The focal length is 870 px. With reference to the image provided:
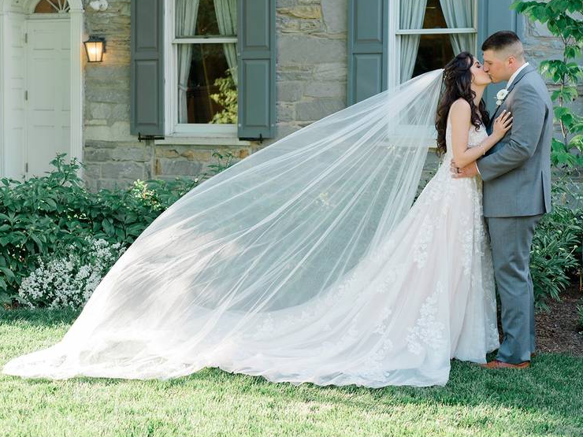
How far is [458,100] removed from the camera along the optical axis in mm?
4682

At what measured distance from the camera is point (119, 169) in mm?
9340

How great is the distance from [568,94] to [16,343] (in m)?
3.75

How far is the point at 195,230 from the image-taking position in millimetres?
4685

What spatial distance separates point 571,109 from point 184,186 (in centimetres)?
358

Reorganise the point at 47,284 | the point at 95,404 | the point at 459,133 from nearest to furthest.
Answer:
the point at 95,404
the point at 459,133
the point at 47,284

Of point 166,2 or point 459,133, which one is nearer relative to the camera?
point 459,133

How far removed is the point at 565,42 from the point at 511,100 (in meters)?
1.30

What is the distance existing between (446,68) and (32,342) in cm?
285

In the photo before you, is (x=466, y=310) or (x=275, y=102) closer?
(x=466, y=310)

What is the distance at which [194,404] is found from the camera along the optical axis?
3934 millimetres

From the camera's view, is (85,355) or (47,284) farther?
(47,284)

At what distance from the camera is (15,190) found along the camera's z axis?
6585 millimetres

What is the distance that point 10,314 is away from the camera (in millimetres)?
5848

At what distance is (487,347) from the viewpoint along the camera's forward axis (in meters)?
4.85

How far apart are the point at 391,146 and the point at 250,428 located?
1944 mm

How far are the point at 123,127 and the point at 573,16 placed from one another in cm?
473

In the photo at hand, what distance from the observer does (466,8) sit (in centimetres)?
817

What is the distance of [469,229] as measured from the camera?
184 inches

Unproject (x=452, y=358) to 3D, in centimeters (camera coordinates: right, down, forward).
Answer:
(89, 77, 475)

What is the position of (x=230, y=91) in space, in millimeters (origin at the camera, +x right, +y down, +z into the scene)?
(-646, -1343, 9179)

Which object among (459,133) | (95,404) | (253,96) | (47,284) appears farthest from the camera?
(253,96)

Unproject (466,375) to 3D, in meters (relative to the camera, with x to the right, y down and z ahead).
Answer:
(0.90, 0.81, 4.45)
